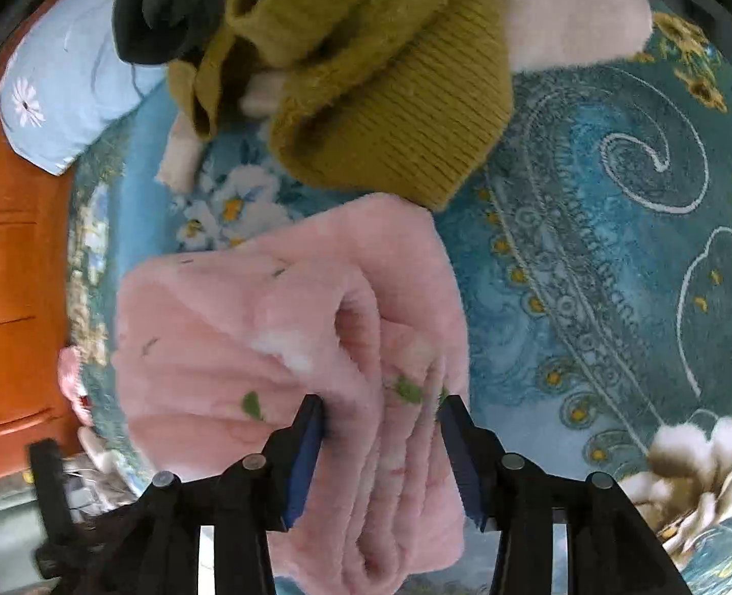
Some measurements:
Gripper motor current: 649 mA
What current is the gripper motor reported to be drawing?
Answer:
The gripper motor is reported to be drawing 649 mA.
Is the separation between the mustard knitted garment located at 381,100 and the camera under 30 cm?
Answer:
Yes.
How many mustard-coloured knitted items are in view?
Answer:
There is one mustard-coloured knitted item.
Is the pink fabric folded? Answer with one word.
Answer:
Yes
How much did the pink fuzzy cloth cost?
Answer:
The photo can't tell me what the pink cloth cost.
